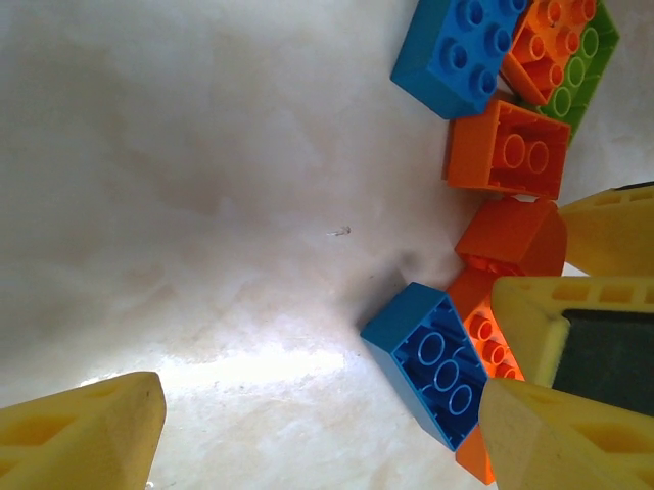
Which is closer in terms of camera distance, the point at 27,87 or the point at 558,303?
the point at 27,87

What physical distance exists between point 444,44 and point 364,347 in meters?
0.113

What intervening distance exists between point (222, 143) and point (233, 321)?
56 millimetres

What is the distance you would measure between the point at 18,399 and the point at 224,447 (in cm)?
6.3

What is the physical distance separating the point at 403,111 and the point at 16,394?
15.1cm

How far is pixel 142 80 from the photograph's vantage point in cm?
10.7

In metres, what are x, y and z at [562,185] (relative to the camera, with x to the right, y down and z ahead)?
(0.128, -0.033, 0.211)

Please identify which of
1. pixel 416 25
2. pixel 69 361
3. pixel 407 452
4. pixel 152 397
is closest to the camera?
pixel 152 397

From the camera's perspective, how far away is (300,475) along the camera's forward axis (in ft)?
0.509

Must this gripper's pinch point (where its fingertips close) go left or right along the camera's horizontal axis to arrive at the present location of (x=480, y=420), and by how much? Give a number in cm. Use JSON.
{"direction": "right", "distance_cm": 3.7}

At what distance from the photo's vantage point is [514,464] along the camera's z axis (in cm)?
7.9

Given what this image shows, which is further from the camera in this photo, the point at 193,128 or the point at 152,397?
the point at 193,128

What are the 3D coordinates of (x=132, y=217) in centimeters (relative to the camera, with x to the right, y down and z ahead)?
(-5.2, -0.9, 11.2)

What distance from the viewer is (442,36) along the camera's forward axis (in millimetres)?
131

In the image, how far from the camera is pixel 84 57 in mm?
100

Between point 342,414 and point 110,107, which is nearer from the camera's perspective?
point 110,107

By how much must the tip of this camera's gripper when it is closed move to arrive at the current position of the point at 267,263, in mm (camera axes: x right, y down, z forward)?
(-18, -29, 40)

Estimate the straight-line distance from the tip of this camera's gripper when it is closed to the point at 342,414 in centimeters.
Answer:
7.5

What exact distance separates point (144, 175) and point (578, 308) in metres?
0.129

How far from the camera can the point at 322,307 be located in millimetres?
148

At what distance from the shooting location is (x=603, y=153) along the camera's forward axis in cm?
22.5

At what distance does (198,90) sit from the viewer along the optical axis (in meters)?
0.115

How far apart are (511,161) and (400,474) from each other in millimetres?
145

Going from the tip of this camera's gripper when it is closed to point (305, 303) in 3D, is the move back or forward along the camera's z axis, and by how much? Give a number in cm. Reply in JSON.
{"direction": "forward", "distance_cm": 5.0}

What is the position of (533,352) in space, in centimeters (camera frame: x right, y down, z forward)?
(6.7, 3.3, 12.6)

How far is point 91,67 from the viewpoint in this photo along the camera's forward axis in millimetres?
101

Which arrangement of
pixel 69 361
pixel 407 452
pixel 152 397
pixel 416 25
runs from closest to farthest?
1. pixel 152 397
2. pixel 69 361
3. pixel 416 25
4. pixel 407 452
